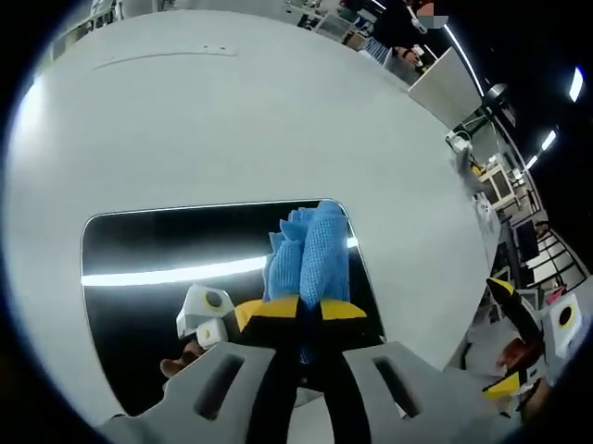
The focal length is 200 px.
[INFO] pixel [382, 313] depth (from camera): 6 in
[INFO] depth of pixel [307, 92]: 11 in
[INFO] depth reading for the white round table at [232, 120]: 7 in
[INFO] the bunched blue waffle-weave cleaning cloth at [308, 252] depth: 5 in
